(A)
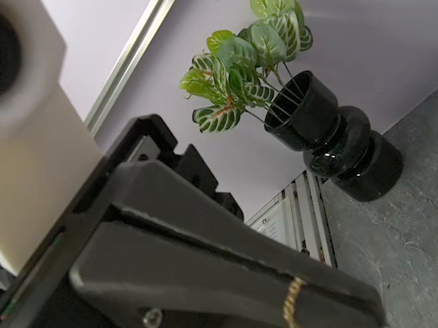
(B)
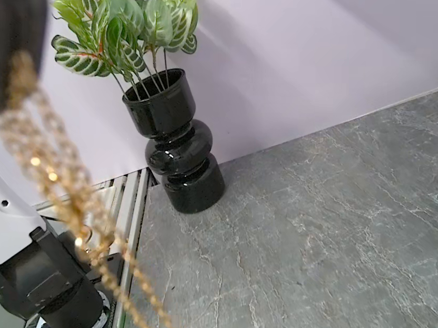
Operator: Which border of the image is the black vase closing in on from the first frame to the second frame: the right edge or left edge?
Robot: left edge
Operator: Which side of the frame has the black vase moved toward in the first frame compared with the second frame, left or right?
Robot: right
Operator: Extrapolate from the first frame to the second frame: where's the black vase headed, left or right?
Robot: left
